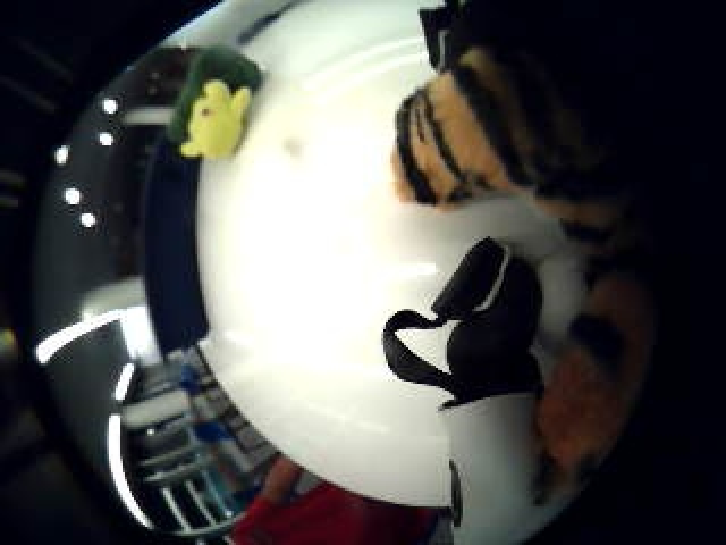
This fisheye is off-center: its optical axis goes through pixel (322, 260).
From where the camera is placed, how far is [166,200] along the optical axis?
21.7 cm

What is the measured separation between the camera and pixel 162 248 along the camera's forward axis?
213 millimetres

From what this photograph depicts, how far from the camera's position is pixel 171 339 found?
21.5 centimetres

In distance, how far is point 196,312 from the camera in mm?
257

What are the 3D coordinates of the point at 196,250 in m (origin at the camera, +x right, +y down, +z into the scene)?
(-0.221, -0.018, 0.266)

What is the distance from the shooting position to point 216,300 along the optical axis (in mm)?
228

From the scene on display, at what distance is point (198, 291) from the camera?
263mm

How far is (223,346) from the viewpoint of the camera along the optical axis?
242 mm

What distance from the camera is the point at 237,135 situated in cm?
14.6

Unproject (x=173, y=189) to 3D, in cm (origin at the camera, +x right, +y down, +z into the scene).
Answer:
(-25.1, -12.1, 22.5)

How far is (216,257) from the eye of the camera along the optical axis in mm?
212
